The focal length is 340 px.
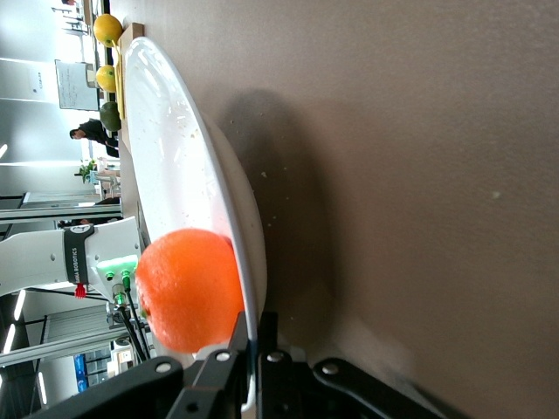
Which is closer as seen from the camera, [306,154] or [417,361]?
[417,361]

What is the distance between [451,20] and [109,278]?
74.9cm

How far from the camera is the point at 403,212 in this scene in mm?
108

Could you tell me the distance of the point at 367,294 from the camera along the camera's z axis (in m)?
0.126

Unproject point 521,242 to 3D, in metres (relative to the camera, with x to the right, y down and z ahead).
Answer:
(0.056, 0.007, 0.078)

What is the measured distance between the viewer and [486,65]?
8.3 cm

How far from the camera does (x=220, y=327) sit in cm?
17.0

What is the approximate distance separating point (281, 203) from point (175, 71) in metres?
0.082

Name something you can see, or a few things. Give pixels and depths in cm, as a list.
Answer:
- orange (188, 289): 16.8 cm
- plate (184, 175): 27.2 cm

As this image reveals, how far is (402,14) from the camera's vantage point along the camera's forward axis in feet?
0.339

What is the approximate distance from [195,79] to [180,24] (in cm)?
8.1

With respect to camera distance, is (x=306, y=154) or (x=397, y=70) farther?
(x=306, y=154)

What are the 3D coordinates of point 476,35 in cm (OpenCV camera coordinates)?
(4.9, -4.4, 8.4)

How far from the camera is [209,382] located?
104mm

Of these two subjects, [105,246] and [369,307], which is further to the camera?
[105,246]

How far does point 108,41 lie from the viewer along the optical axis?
31.55 inches

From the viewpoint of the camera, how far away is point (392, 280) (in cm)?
11.4

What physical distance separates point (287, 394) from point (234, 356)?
0.103 ft
